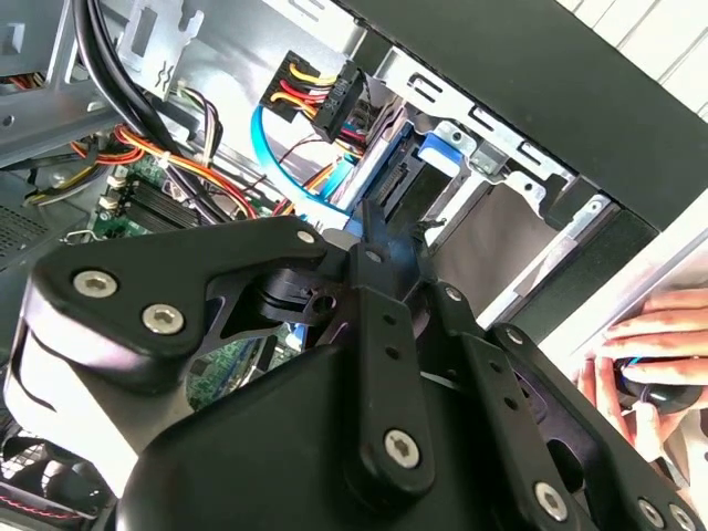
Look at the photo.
> What is the distance between the spot at pixel x=445, y=190 and the spot at pixel x=175, y=30, measured point to point (mm)?
around 186 millimetres
> Next: the spot at pixel x=329, y=50 or the spot at pixel x=445, y=190, which is closer to the camera?
the spot at pixel x=445, y=190
> between the spot at pixel x=175, y=30 and the spot at pixel x=82, y=169 which is further from camera
the spot at pixel x=82, y=169
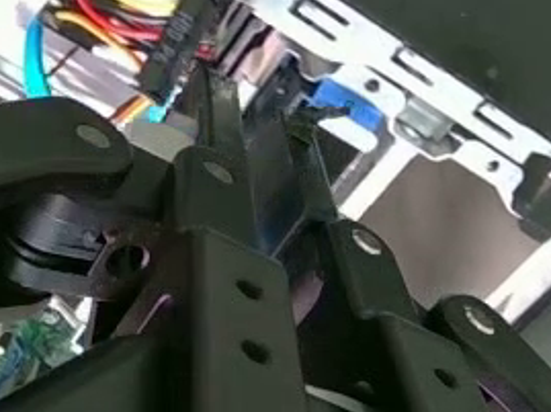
> What is the distance between the spot at pixel x=484, y=382 and the spot at pixel x=271, y=267, measured point to point (mm)?
around 37 millimetres
> Next: the spot at pixel x=396, y=376 or the spot at pixel x=390, y=99, which is closer to the camera?
the spot at pixel x=396, y=376
> between the spot at pixel x=269, y=58 and the spot at pixel x=271, y=267 which is further from camera
the spot at pixel x=269, y=58
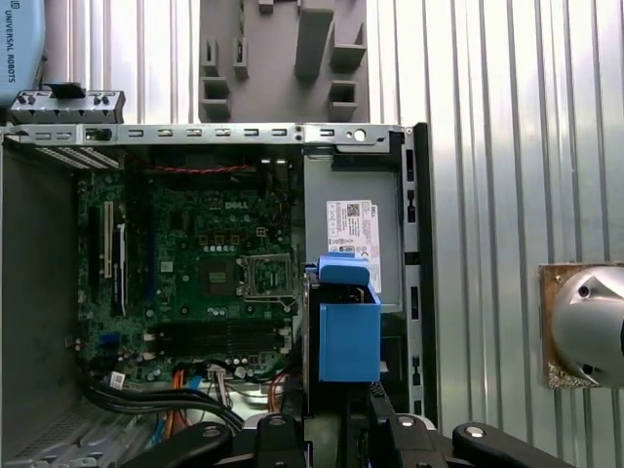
> What is the distance between the spot at pixel x=372, y=99 and the spot at pixel x=453, y=332, measured point to point (mm)?
around 311 millimetres
> Next: the spot at pixel x=193, y=438 or the spot at pixel x=372, y=99, which is closer to the camera?
the spot at pixel x=193, y=438
> between the spot at pixel x=108, y=381 and the spot at pixel x=453, y=332 which is further from camera
the spot at pixel x=453, y=332
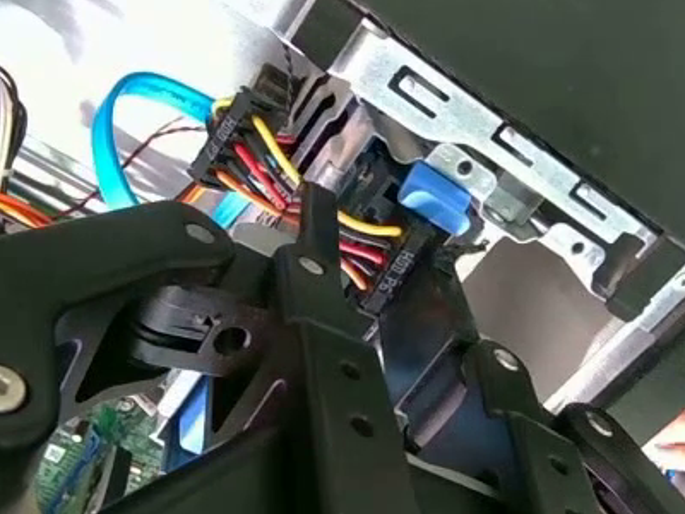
> What is the distance between the spot at pixel x=334, y=353 and the spot at pixel x=454, y=156, measured point to point (mm)?
around 74 millimetres
> Next: the spot at pixel x=454, y=156 or the spot at pixel x=194, y=100, which is closer to the camera?
the spot at pixel x=454, y=156
> between the spot at pixel x=228, y=406 and the spot at pixel x=524, y=257 which is further from camera
the spot at pixel x=524, y=257
